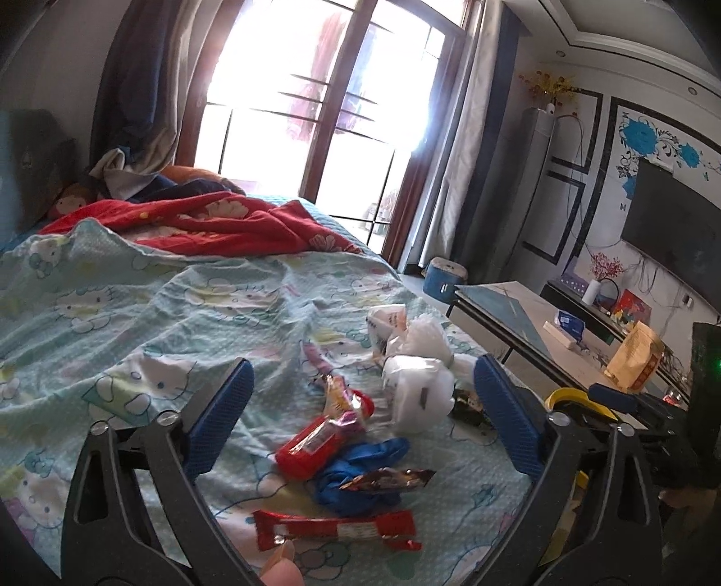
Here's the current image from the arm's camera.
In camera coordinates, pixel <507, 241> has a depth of 7 feet.
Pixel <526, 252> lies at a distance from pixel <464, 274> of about 3 feet.
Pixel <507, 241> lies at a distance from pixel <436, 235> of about 2 feet.
